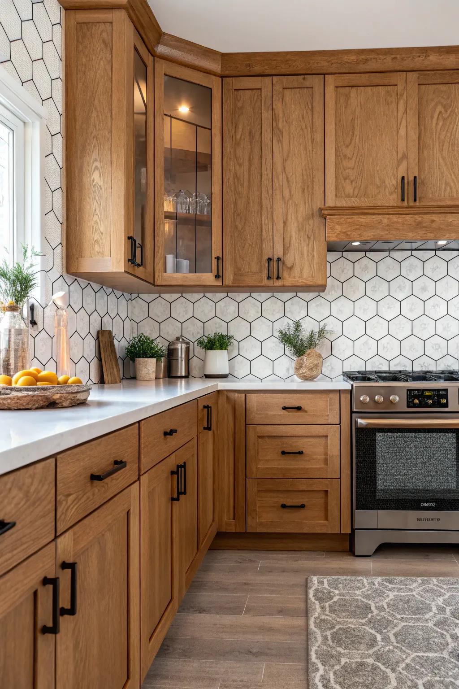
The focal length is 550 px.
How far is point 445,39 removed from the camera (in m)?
2.83

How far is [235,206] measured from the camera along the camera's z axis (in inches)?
119

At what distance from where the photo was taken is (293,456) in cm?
283

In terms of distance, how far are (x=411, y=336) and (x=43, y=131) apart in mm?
2298

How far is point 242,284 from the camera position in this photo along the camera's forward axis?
9.87 feet

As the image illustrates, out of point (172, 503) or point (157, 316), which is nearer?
point (172, 503)

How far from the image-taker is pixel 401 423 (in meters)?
2.73

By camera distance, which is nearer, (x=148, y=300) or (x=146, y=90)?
(x=146, y=90)

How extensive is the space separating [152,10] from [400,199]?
1540 millimetres

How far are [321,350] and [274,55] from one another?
1661 mm

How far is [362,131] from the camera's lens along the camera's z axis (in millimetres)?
2977

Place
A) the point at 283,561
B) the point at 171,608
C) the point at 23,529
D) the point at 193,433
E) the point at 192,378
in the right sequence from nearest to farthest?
the point at 23,529
the point at 171,608
the point at 193,433
the point at 283,561
the point at 192,378

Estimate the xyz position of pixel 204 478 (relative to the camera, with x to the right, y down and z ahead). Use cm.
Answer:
(-11, 61, 249)

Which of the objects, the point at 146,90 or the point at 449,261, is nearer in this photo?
the point at 146,90

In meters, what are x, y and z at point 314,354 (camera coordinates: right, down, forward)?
(0.48, 0.05, 3.11)

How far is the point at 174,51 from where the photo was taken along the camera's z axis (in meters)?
2.84

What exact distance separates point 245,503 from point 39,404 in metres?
1.67

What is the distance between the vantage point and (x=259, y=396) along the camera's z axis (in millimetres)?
2840

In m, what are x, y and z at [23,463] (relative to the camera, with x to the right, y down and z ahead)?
(-0.31, 0.18, 0.83)

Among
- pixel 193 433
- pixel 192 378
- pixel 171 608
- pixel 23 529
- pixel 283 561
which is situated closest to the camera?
pixel 23 529

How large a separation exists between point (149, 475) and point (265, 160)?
204 centimetres

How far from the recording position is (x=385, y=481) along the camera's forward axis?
276 cm

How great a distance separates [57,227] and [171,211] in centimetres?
80
